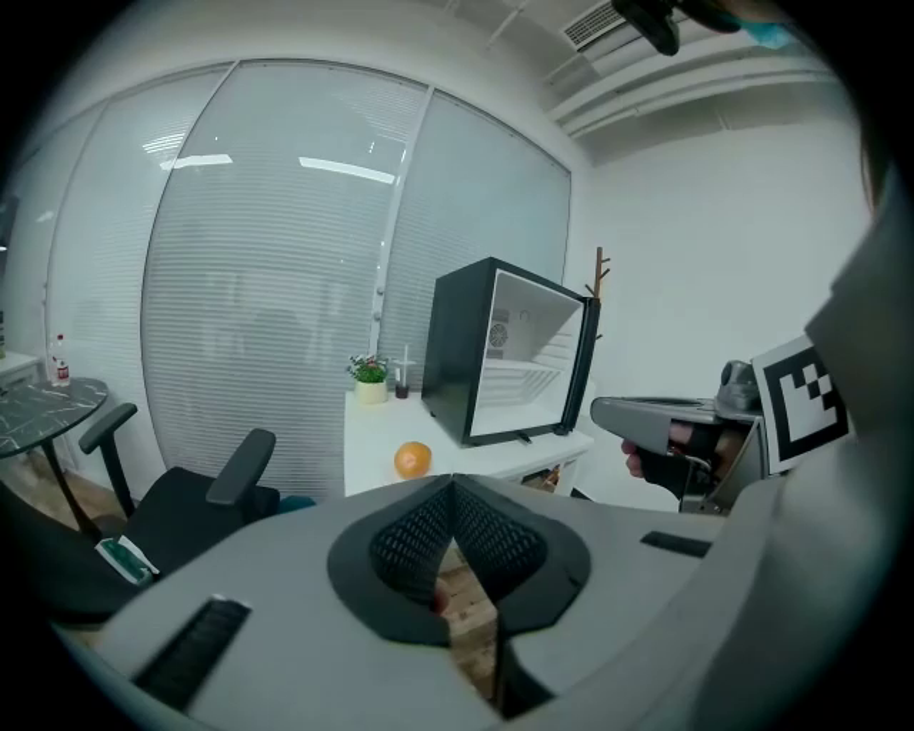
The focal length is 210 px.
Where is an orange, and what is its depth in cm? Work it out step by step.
Pixel: (413, 459)
Edges: (394, 460), (432, 460)
Apparent size = 432 - 394 = 38 px
True size ≈ 7.2 cm
Distance from the camera = focal length · true size / apparent size = 210 · 7.2 / 38 = 39.8 cm
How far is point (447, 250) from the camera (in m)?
0.92
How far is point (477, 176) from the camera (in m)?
0.90
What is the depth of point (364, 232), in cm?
75.7
